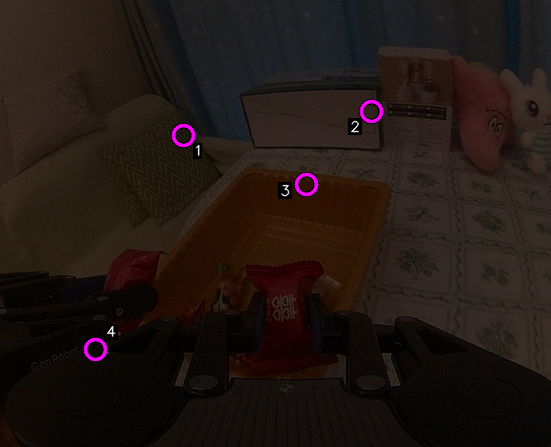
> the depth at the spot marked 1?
115 cm
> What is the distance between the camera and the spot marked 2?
46 cm
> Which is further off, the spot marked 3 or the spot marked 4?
The spot marked 3
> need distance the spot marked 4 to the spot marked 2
51 cm
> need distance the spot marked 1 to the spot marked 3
96 cm
